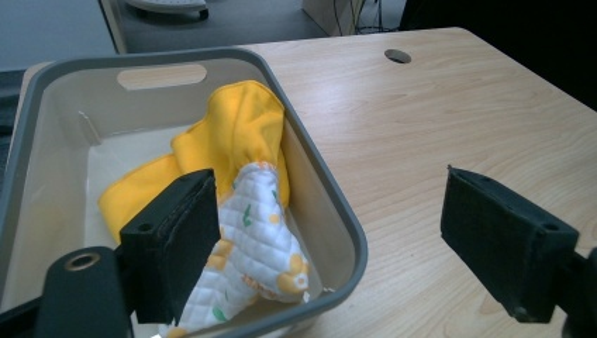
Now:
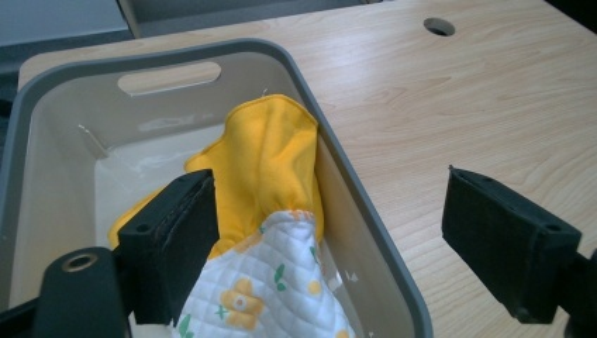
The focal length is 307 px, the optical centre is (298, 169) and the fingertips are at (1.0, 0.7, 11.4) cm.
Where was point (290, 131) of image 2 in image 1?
[260, 109]
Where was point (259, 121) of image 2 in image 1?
[235, 100]
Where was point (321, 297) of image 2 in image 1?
[280, 228]
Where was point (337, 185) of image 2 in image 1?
[301, 161]
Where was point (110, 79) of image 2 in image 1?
[111, 73]
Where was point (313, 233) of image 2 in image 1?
[275, 183]
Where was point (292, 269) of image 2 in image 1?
[256, 206]
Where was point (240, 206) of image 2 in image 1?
[217, 171]
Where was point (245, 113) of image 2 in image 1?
[224, 94]
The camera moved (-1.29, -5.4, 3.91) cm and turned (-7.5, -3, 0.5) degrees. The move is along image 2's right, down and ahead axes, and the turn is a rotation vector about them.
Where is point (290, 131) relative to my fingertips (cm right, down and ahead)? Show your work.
Match in image 1: (260, 109)
Lens distortion: small
With the camera's turn undone = (260, 109) rotated by (7.5, 3, -0.5) degrees = (274, 67)
Shift in y = 67 - 131 = -64 px
Pixels from centre = 67 - 169 = -102 px
Depth = (focal length * move down - pixels from centre * move ahead) / shift = (307 * (-5.4) - (-102) * 3.91) / (-64) = (-1657.8 - (-398.82)) / (-64) = -1258.98 / (-64) = 19.7 cm
Right of the camera = (x - centre x) * depth / focal length = (290 - 298) * 19.7 / 307 = -0.5 cm
Down from the camera = (y - centre y) * depth / focal length = (131 - 169) * 19.7 / 307 = -2.4 cm
Offset = (right, down, depth) - fingertips = (-0.5, -2.4, 19.7) - (1.0, 0.7, 11.4) = (-1.5, -3.1, 8.3) cm
If I closed now, would that point be between the fingertips? no
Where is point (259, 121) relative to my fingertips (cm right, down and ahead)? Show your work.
Match in image 1: (235, 100)
Lens distortion: small
With the camera's turn undone = (235, 100) rotated by (7.5, 3, -0.5) degrees = (249, 58)
Shift in y = 58 - 121 = -63 px
Pixels from centre = 58 - 169 = -111 px
Depth = (focal length * move down - pixels from centre * move ahead) / shift = (307 * (-5.4) - (-111) * 3.91) / (-63) = (-1657.8 - (-434.01)) / (-63) = -1223.79 / (-63) = 19.4 cm
Right of the camera = (x - centre x) * depth / focal length = (259 - 298) * 19.4 / 307 = -2.5 cm
Down from the camera = (y - centre y) * depth / focal length = (121 - 169) * 19.4 / 307 = -3.0 cm
Offset = (right, down, depth) - fingertips = (-2.5, -3.0, 19.4) - (1.0, 0.7, 11.4) = (-3.5, -3.7, 8.0) cm
If I closed now, would that point be between the fingertips? no
